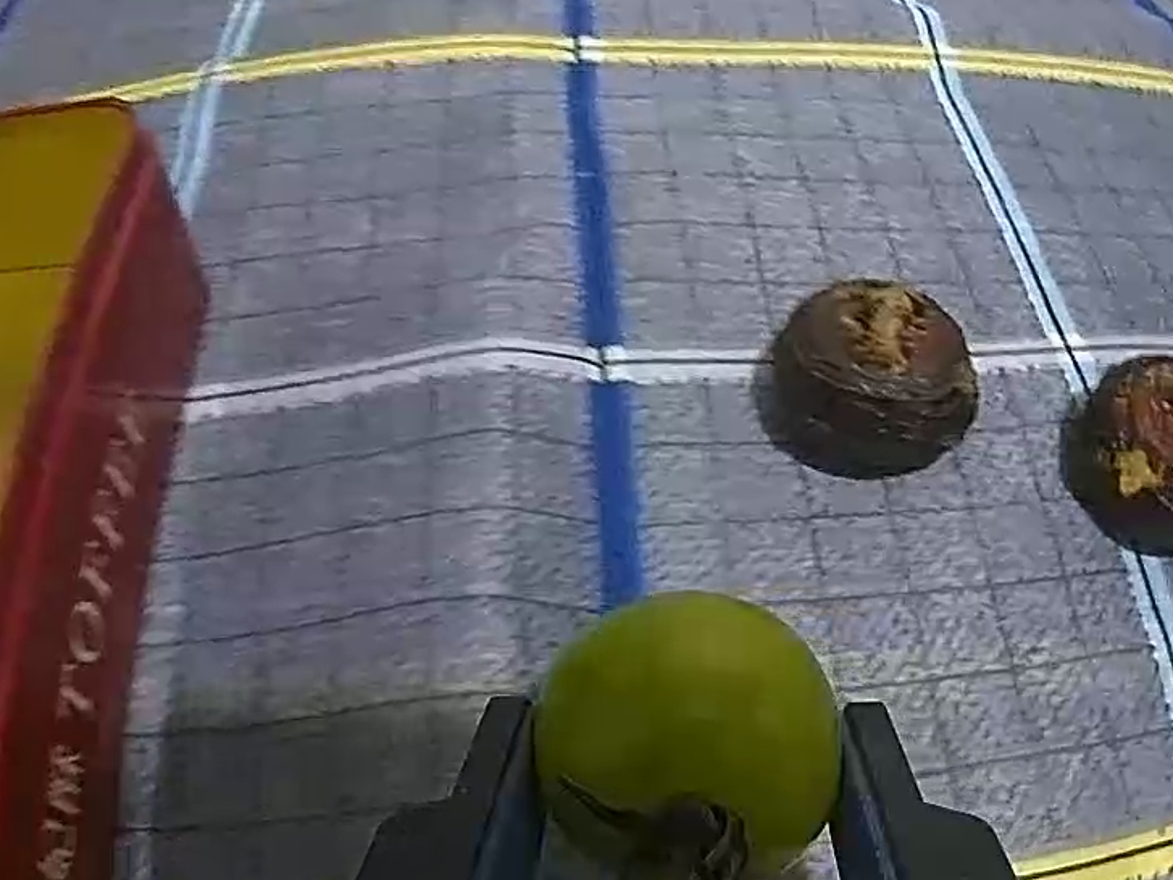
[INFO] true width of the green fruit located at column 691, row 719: 3.4 cm
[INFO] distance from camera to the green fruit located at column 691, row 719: 10.1 cm
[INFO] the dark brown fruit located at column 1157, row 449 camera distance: 17.3 cm
